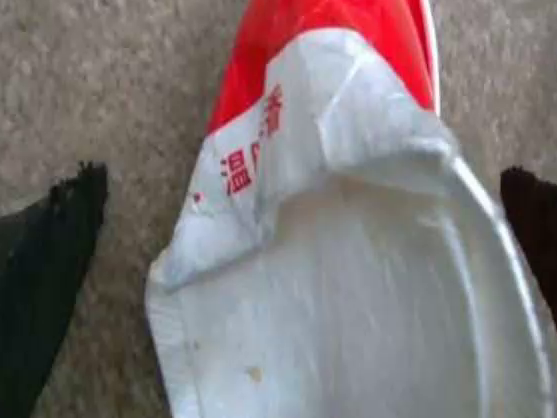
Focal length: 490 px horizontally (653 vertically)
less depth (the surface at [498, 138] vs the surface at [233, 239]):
The surface at [233, 239].
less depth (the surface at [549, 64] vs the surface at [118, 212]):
The surface at [118, 212].
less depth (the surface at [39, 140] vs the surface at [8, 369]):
The surface at [8, 369].
